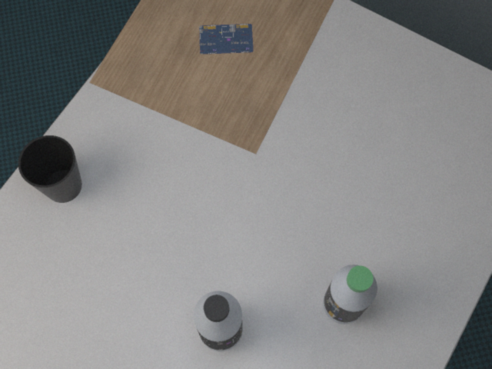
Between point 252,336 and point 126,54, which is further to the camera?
point 126,54

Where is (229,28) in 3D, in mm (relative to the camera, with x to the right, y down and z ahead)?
(-27, -253, 1112)

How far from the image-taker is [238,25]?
1114 millimetres

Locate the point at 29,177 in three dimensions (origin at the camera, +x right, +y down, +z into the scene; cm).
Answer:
(-30.0, -1.0, 94.7)

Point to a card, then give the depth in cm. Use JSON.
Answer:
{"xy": [226, 38], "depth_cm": 110.5}

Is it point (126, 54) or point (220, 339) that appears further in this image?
point (126, 54)

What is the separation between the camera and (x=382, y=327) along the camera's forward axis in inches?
36.96

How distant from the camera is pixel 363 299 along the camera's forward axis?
83.0cm

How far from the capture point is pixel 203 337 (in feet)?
2.78

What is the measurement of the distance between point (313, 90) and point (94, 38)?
1.07 metres

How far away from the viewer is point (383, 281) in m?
0.96

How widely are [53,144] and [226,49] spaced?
0.32 meters

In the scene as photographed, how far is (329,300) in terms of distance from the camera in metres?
0.89

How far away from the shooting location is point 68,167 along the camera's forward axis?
3.315 ft

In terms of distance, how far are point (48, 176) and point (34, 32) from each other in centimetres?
109.2

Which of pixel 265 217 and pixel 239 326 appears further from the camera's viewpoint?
pixel 265 217

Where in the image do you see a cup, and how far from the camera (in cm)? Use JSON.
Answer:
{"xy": [51, 167], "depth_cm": 100.4}

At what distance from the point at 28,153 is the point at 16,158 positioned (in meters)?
0.93

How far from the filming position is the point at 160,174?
102.1 centimetres
